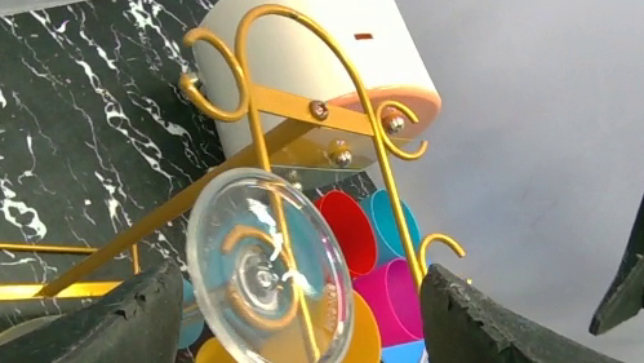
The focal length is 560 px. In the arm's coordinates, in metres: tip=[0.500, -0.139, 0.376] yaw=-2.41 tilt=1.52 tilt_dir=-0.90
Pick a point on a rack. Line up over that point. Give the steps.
Rack: pixel (307, 115)
Spot straight below the gripper: (248, 287)
Error right in the picture: about 0.031 m
Error up in the picture: about 0.093 m
Picture right, in the arm's axes = (cos(yaw), sin(yaw)) = (cos(-2.41), sin(-2.41)) = (-0.744, -0.668)
Picture up, in the arm's axes = (-sin(yaw), cos(yaw)) = (0.668, -0.744)
Move = error right * picture right + error up * picture up = 0.031 * (-0.744, -0.668) + 0.093 * (0.668, -0.744) = (0.039, -0.090) m
Target = tip + move = (0.500, -0.139) + (0.039, -0.090) = (0.539, -0.229) m
Distance to move = sqrt(0.039^2 + (-0.090)^2) = 0.098 m
Lined up before the move (within 0.02 m)? 0.098 >= 0.02, so no
